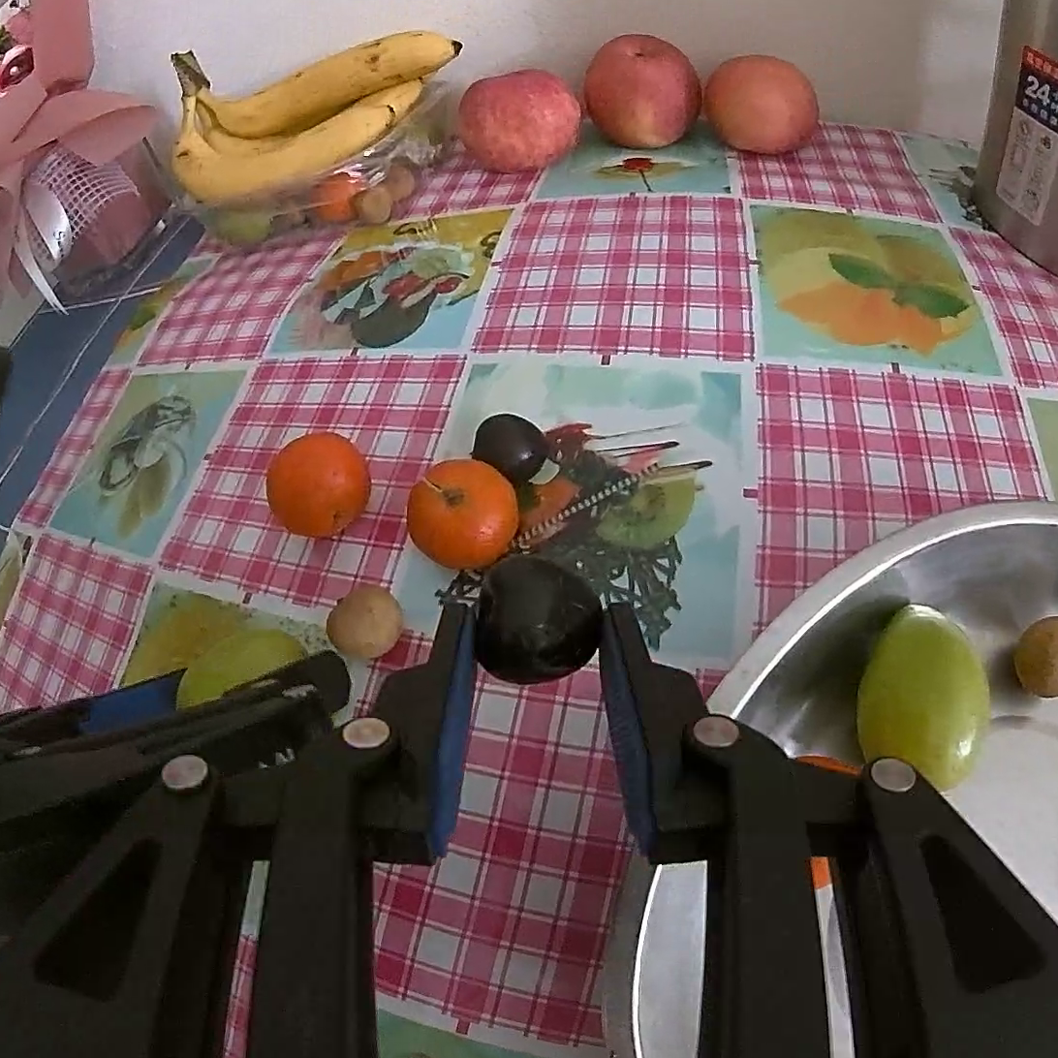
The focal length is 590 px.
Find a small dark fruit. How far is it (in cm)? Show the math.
Pixel: (536, 614)
Edges: (526, 684), (551, 561)
Size in pixels = √((551 − 526)² + (684 − 561)²) = 126 px
Real size ≈ 2.5 cm
Depth = focal length × real size ÷ size in pixels = 590 × 2.5 ÷ 126 = 11.7 cm
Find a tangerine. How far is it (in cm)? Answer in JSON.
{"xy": [316, 479], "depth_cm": 19.9}
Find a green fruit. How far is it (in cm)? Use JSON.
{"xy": [923, 698], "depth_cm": 11.8}
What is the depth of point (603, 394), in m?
0.23
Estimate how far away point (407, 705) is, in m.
0.09
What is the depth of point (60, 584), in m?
0.24
